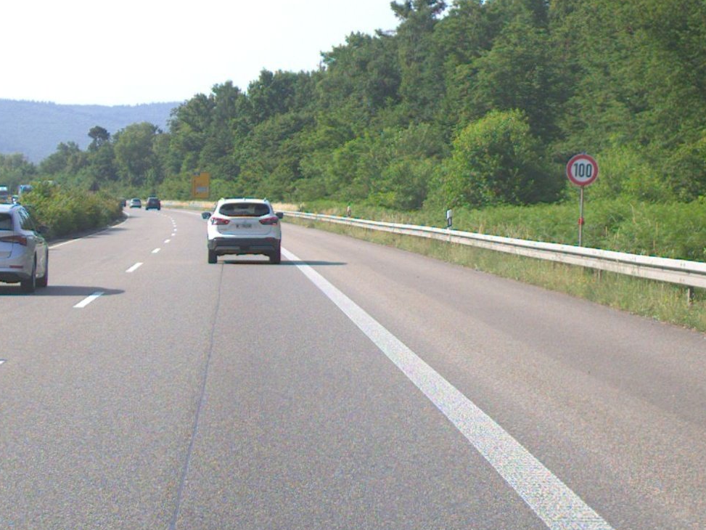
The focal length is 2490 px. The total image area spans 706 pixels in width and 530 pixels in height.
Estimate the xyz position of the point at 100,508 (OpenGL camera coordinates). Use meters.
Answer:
(-1.25, -1.20, -12.34)

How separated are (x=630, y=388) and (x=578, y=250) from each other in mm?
25607

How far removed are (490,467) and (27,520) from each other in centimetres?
337

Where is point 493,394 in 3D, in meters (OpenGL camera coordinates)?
(1.11, -1.02, -19.80)

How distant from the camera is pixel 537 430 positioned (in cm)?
1668

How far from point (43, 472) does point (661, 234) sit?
28.5 metres

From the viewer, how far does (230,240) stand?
58.8m

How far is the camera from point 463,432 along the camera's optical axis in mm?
16552

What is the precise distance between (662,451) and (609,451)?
334 mm

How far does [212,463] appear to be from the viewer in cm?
1442

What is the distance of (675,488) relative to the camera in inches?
530

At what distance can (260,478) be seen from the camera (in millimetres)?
13709

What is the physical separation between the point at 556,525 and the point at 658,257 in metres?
24.9

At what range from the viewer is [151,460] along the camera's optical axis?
14566mm

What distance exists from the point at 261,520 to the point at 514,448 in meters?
3.96

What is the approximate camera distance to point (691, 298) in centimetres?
3334

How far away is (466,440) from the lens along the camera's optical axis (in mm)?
15895

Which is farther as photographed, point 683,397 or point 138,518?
point 683,397

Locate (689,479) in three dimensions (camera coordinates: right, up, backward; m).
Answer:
(1.87, -1.18, -13.92)
